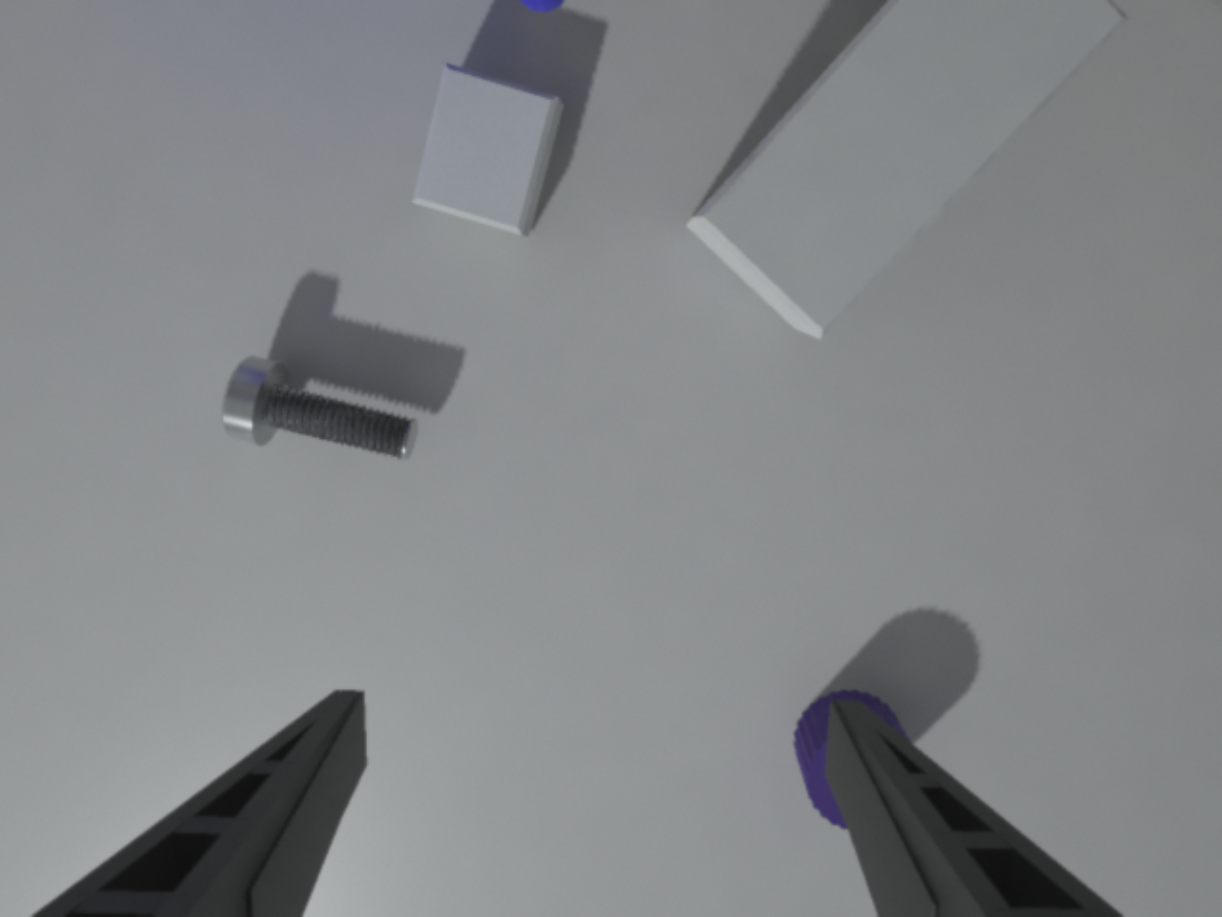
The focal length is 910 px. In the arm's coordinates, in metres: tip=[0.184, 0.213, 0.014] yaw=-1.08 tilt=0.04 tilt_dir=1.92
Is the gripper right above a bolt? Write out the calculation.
Bolt: at (279, 405)
Spot straight below the gripper: (618, 537)
Gap right in the picture ≈ -0.074 m
Gap up in the picture ≈ 0.031 m
Picture right, in the arm's axes = (cos(yaw), sin(yaw)) = (cos(-1.08), sin(-1.08)) = (0.471, -0.882)
Picture up, in the arm's axes = (-sin(yaw), cos(yaw)) = (0.882, 0.471)
Move = gap right × picture right + gap up × picture up = -0.074 × (0.471, -0.882) + 0.031 × (0.882, 0.471) = (-0.008, 0.080) m
Target = tip + move = (0.184, 0.213) + (-0.008, 0.080) = (0.176, 0.293) m
Length of the move = √((-0.008)² + 0.080²) = 0.080 m
Lined up (within 0.02 m)? 0.080 ≥ 0.02, so no
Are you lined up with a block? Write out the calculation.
Block: at (487, 149)
Spot straight below the gripper: (618, 537)
Gap right in the picture ≈ -0.029 m
Gap up in the picture ≈ 0.084 m
Picture right, in the arm's axes = (cos(yaw), sin(yaw)) = (cos(-1.08), sin(-1.08)) = (0.471, -0.882)
Picture up, in the arm's axes = (-sin(yaw), cos(yaw)) = (0.882, 0.471)
Move = gap right × picture right + gap up × picture up = -0.029 × (0.471, -0.882) + 0.084 × (0.882, 0.471) = (0.060, 0.065) m
Target = tip + move = (0.184, 0.213) + (0.060, 0.065) = (0.244, 0.278) m
Length of the move = √(0.060² + 0.065²) = 0.088 m
Lined up (within 0.02 m)? 0.088 ≥ 0.02, so no
